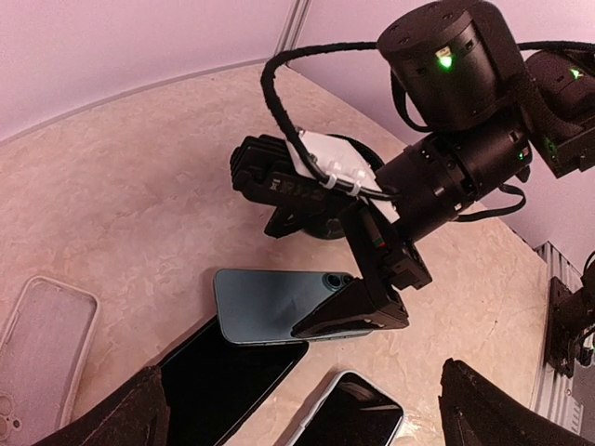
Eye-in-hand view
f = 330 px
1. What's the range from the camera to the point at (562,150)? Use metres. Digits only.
0.140
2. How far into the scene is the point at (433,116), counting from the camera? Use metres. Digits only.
0.168
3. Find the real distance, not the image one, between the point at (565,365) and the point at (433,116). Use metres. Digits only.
0.437
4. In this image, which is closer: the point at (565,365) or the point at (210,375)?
point at (210,375)
